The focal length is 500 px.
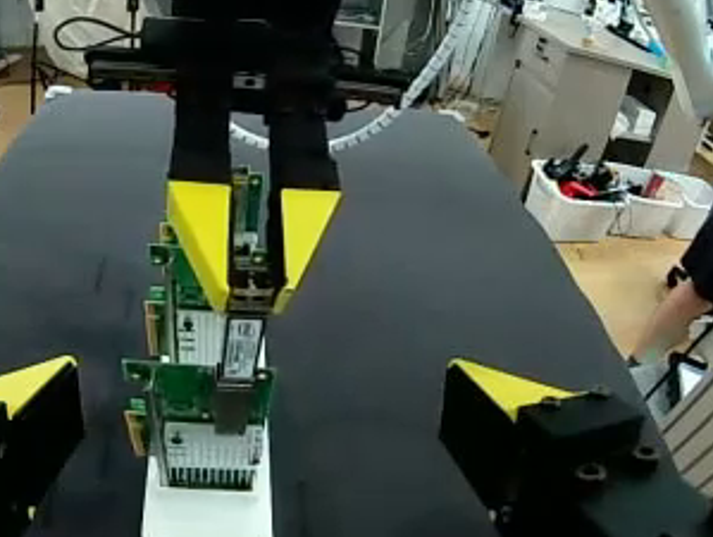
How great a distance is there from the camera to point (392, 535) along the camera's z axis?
30.3 cm

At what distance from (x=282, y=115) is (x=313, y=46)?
3.2cm

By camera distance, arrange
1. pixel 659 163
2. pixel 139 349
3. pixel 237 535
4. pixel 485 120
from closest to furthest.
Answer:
pixel 237 535, pixel 139 349, pixel 659 163, pixel 485 120

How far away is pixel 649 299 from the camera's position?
1.809 m

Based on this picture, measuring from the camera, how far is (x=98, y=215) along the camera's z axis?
1.550 ft

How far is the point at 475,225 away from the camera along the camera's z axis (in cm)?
59.3

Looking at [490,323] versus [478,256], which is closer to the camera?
[490,323]

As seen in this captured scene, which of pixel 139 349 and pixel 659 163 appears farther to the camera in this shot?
pixel 659 163

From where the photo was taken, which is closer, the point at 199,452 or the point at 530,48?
the point at 199,452

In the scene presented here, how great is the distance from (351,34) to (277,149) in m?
2.785

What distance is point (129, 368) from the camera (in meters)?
0.195

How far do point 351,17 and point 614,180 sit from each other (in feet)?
5.485

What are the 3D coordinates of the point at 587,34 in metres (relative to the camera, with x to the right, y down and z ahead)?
(1.113, -0.994, 1.955)

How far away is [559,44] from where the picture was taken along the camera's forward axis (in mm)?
1779

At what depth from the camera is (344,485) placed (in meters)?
0.326

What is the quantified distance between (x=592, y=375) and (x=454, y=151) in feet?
1.350

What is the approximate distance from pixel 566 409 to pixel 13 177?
60.5cm

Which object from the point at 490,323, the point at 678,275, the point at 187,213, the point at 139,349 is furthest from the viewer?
the point at 678,275

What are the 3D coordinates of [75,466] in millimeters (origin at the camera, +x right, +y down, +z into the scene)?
(-178, 142, 282)

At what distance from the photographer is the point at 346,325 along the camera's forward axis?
1.440 ft

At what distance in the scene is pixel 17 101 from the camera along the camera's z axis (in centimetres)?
207.2

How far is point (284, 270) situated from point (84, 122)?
0.598 meters

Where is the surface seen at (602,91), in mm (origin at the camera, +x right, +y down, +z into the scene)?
(1080, -686, 1869)
